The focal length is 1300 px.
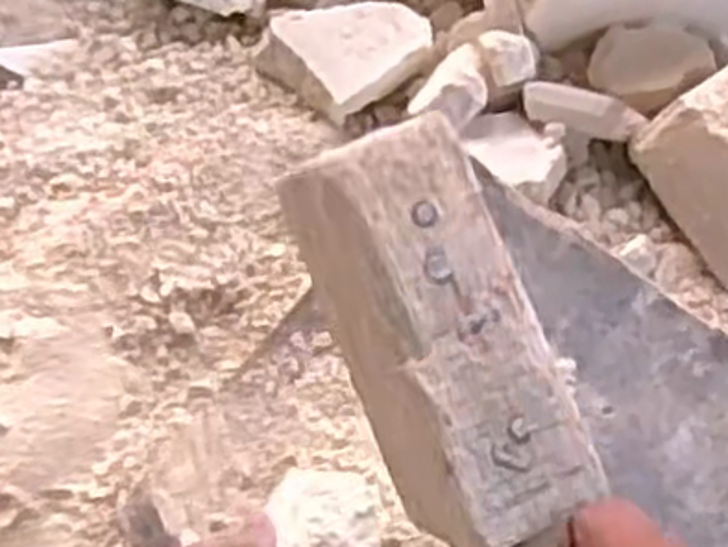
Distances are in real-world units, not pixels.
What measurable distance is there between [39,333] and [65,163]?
9.8 centimetres

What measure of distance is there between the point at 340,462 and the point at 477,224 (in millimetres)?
223

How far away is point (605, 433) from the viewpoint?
591mm

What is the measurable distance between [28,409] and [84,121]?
165mm

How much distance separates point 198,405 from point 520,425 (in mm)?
249

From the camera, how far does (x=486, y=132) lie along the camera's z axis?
695 mm

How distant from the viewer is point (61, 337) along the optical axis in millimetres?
631

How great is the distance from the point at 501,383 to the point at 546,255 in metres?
0.224

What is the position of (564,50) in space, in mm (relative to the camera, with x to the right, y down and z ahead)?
(114, -126, 726)

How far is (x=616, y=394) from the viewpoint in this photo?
602mm

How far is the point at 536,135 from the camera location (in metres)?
0.684

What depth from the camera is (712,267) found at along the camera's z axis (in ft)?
2.223

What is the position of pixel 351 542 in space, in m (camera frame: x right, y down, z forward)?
(-0.005, 0.116, 0.565)

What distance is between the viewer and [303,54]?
2.301 feet

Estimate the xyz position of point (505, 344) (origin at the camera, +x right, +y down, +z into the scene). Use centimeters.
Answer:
(4.5, 2.2, 41.0)

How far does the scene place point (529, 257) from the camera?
2.045ft

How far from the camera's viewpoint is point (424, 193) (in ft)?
1.331

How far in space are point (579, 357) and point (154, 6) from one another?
33.1 cm
